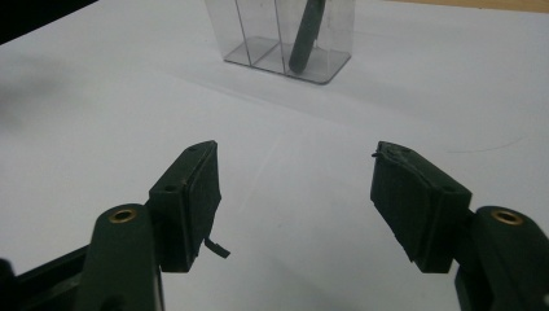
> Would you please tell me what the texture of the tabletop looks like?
Smooth, with faint marks
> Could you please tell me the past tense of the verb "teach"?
Taught
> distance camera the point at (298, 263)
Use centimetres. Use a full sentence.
The point at (298, 263) has a depth from the camera of 15.0 cm.
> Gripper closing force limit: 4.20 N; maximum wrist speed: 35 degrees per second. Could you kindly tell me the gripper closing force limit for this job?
4.20 N
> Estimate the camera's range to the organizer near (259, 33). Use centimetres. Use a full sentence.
Looking through the camera, the organizer near (259, 33) is about 24.6 cm away.
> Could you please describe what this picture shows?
Two dark gripper fingers are held open above a white surface, with a clear plastic divided container holding a dark stick-like object behind them.
